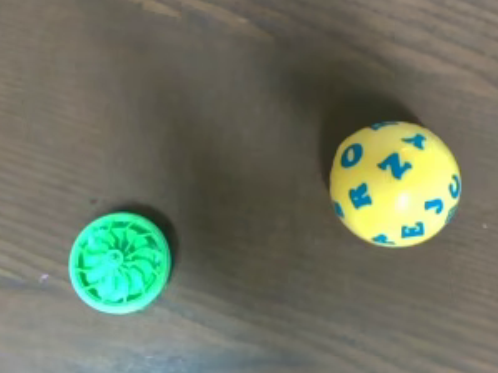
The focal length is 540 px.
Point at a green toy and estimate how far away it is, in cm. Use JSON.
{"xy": [122, 257], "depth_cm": 27.6}
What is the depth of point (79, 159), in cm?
31.6
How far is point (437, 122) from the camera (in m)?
0.332
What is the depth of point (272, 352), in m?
0.293
